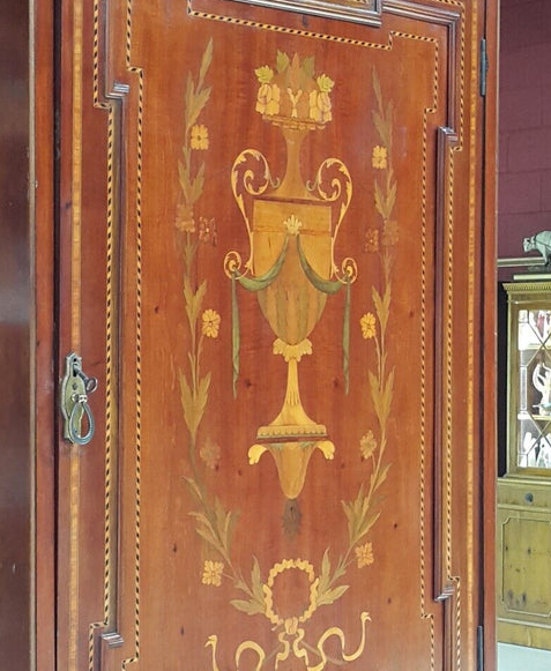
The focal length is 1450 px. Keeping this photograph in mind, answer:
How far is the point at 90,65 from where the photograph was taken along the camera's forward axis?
171 cm

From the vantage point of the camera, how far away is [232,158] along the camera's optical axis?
1.86m

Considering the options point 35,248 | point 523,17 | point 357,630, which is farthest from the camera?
point 523,17

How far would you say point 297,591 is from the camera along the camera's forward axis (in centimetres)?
194

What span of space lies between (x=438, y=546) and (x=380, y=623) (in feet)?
0.50

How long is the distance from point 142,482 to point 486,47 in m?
0.87

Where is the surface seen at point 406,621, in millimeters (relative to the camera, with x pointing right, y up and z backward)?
(187, -410, -2068)

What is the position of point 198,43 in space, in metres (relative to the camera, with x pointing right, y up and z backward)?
(-0.10, 0.36, -1.82)

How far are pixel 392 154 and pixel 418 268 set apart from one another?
17 centimetres

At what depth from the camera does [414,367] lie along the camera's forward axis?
2071 mm

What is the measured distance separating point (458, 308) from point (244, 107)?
476 millimetres

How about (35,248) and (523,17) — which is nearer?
(35,248)

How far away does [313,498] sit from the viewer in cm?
196

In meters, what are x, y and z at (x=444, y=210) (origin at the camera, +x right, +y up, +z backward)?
(0.24, 0.18, -2.11)

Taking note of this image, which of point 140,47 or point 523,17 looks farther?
point 523,17

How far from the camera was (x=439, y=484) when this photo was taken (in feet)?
6.93

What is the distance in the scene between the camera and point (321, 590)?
196cm

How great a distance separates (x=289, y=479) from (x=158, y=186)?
43 centimetres

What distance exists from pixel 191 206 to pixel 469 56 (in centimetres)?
57

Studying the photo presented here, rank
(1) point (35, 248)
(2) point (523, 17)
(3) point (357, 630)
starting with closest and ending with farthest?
(1) point (35, 248) → (3) point (357, 630) → (2) point (523, 17)

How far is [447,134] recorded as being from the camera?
2110mm

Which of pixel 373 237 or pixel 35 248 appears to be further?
pixel 373 237

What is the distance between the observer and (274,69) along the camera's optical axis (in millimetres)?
1902
